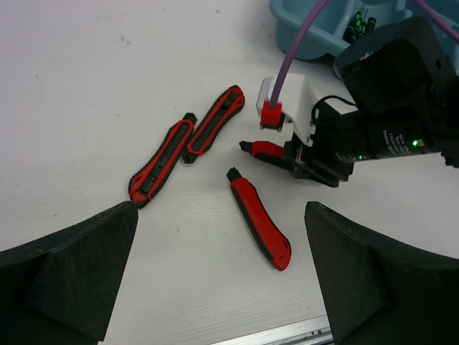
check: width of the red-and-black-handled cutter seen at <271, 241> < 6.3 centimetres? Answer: yep
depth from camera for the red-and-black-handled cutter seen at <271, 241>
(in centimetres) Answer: 38.5 centimetres
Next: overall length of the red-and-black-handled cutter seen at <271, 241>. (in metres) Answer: 0.155 metres
